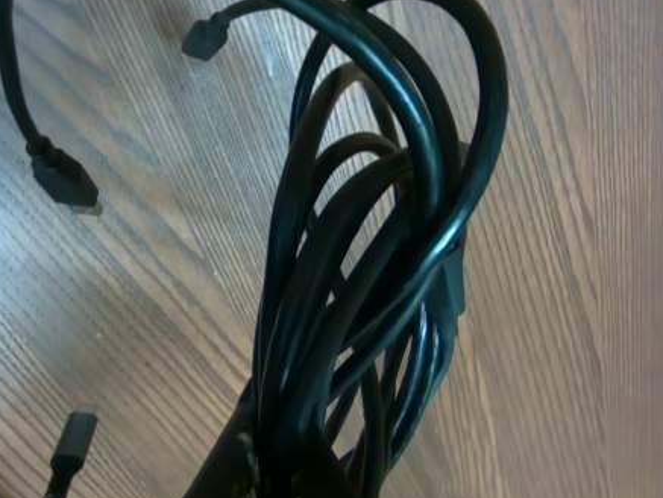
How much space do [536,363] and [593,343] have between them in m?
0.062

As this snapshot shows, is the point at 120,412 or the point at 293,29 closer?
the point at 293,29

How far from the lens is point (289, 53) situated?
27.5cm

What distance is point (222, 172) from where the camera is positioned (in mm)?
286

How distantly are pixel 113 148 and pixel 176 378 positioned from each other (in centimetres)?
16.1

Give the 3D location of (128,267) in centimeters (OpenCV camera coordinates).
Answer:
(-12.3, 1.1, 28.8)

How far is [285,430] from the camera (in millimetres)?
78

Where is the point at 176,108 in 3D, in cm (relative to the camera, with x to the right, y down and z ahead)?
(-8.5, -7.7, 26.4)

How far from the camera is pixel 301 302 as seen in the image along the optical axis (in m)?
0.081

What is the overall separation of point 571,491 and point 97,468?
0.500 m

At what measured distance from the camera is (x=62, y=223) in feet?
0.865

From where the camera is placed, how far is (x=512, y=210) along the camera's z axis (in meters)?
0.376

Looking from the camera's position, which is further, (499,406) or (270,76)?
(499,406)

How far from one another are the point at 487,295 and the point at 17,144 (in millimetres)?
339

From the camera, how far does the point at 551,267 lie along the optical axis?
0.415 meters

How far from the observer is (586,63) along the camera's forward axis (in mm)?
350

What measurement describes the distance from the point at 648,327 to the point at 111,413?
0.480 m

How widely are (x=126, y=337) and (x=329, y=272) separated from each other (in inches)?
10.37

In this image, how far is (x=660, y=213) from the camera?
43.5cm

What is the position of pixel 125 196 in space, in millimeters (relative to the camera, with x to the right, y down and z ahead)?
(-118, -30, 271)

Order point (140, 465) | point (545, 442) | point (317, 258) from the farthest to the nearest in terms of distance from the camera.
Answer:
point (545, 442) > point (140, 465) > point (317, 258)

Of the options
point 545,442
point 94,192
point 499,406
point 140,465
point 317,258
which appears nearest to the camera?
point 317,258
